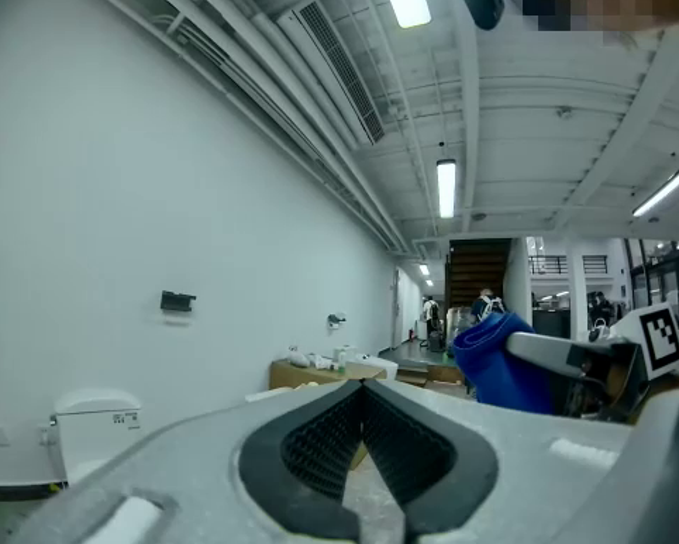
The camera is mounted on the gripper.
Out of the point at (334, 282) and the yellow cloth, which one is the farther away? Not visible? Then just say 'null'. null
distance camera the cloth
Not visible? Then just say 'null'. 0.5 feet
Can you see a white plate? no
